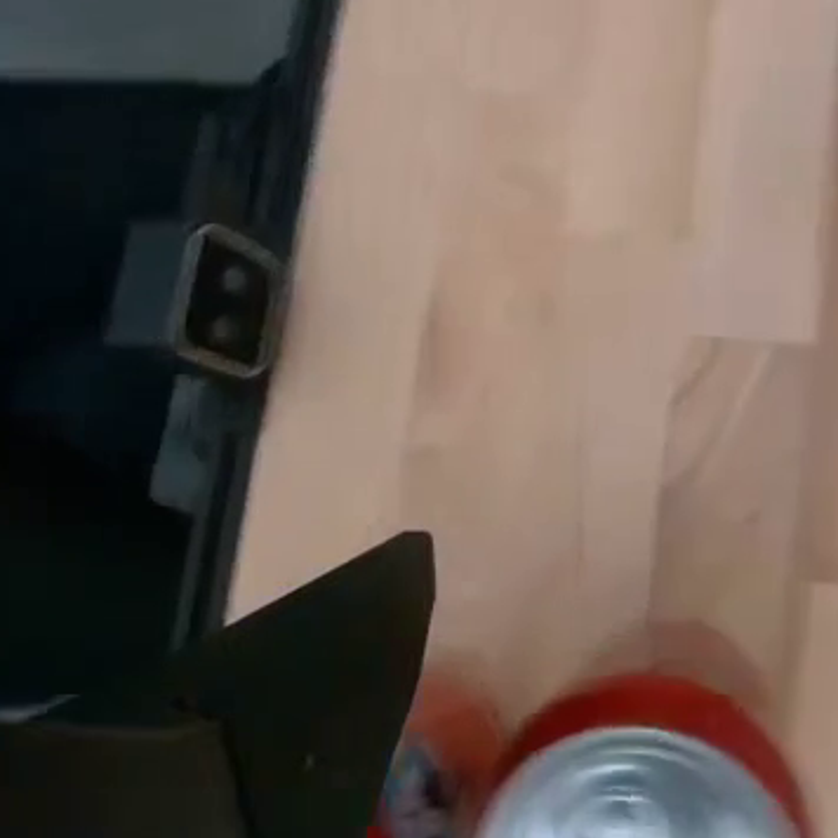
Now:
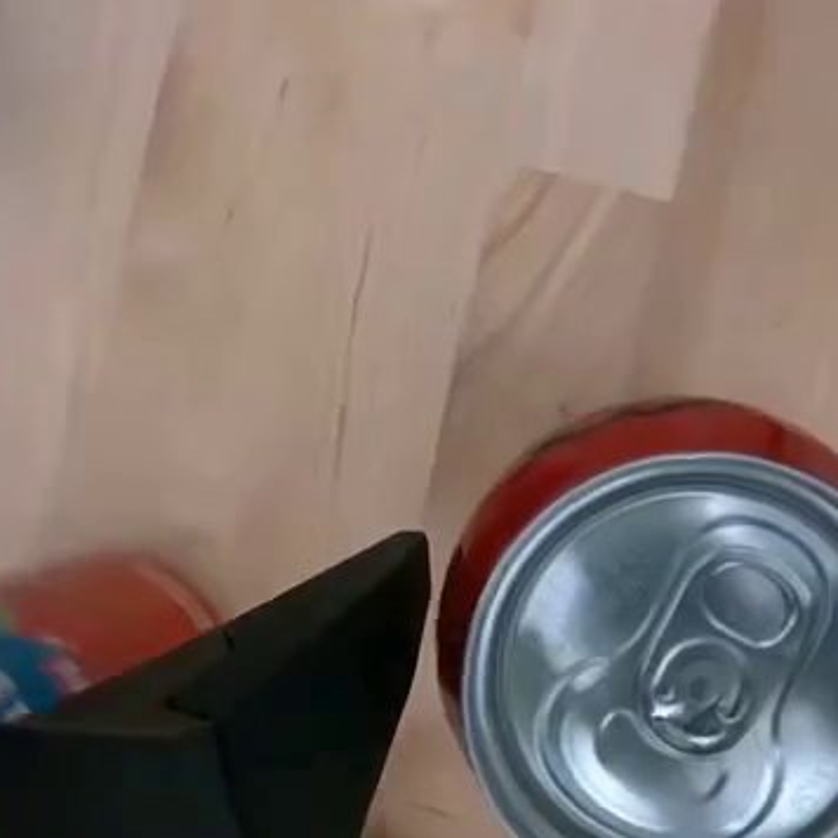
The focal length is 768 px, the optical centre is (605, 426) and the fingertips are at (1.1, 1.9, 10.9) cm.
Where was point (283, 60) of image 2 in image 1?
[508, 287]
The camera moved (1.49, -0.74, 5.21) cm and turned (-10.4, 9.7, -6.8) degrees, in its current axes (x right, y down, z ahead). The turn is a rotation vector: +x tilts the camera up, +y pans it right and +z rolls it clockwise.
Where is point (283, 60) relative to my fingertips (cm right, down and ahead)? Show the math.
Same point in image 1: (508, 287)
Lens distortion: small
Corrected for the turn = (508, 287) rotated by (10.4, -9.7, 6.8) degrees = (390, 108)
Parallax in x = 390 - 283 = 107 px
Pixels from centre = 390 - 605 = -215 px
Depth = (focal length * move right - pixels from centre * move ahead) / parallax = (768 * 1.49 - (-215) * 5.21) / 107 = (1144.32 - (-1120.15)) / 107 = 2264.47 / 107 = 21.2 cm
Right of the camera ~ -8.9 cm
Down from the camera ~ -10.2 cm
Offset = (right, down, depth) - fingertips = (-8.9, -10.2, 21.2) - (1.1, 1.9, 10.9) = (-10.0, -12.1, 10.3) cm
Would closing now pinch that exact spot? no
